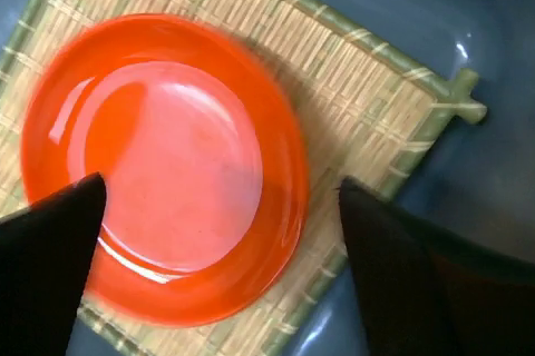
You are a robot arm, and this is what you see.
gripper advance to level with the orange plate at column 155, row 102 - 7 centimetres
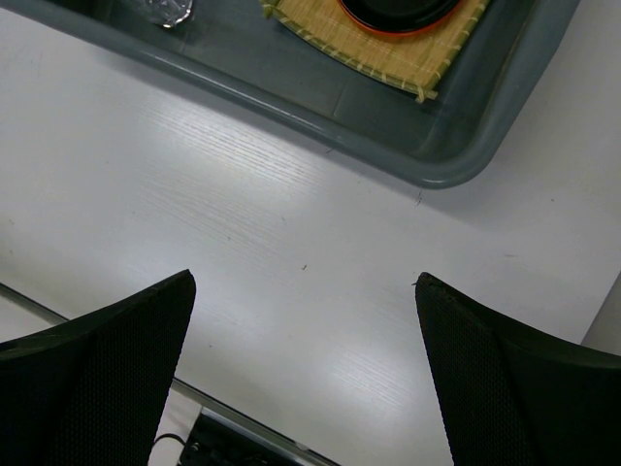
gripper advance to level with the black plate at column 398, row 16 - 35 centimetres
